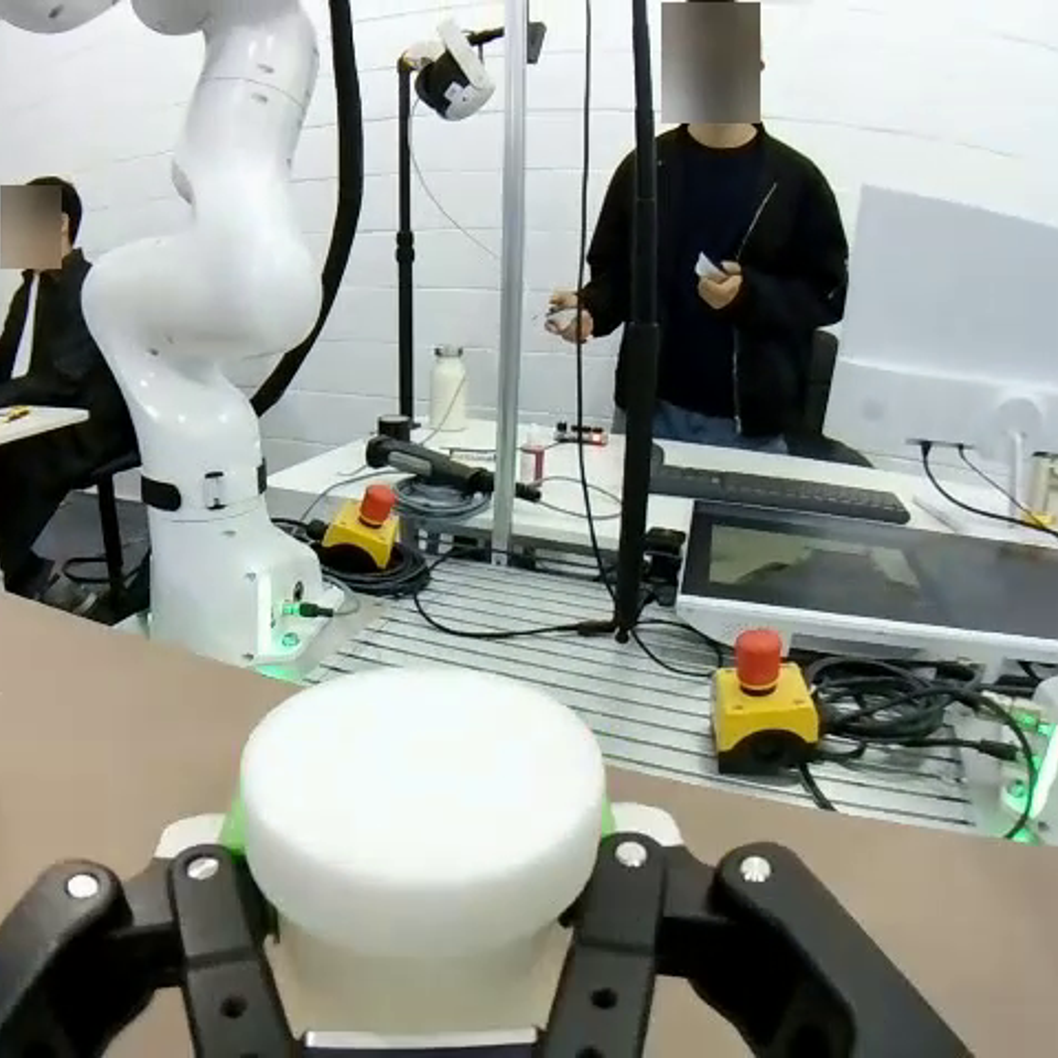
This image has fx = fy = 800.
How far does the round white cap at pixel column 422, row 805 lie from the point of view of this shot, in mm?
Around 99 millimetres.
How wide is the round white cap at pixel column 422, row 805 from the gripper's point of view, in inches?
Around 1.8 inches.
